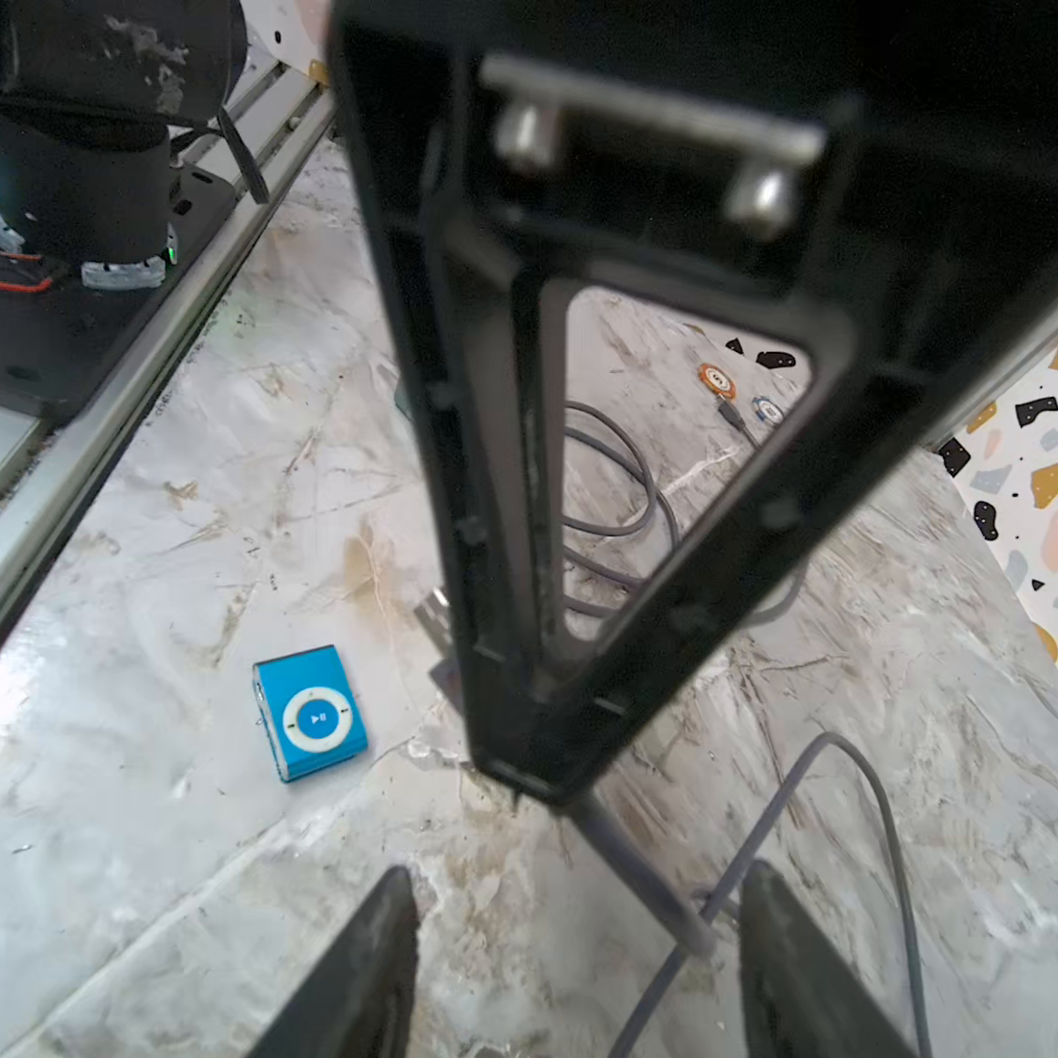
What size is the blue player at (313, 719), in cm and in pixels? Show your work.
Real size: about 4.1 cm
Endpoints: (294, 653), (328, 768)
Size in the image = sqrt((328 - 294)^2 + (768 - 653)^2) = 120 px
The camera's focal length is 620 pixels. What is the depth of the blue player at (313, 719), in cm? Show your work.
Depth = focal length * real size / size in the image = 620 * 4.1 / 120 = 21.2 cm
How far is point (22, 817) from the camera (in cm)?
17.4
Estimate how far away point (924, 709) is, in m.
0.42
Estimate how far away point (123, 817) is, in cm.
18.4
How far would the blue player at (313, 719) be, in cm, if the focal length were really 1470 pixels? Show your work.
Depth = focal length * real size / size in the image = 1470 * 4.1 / 120 = 50.2 cm
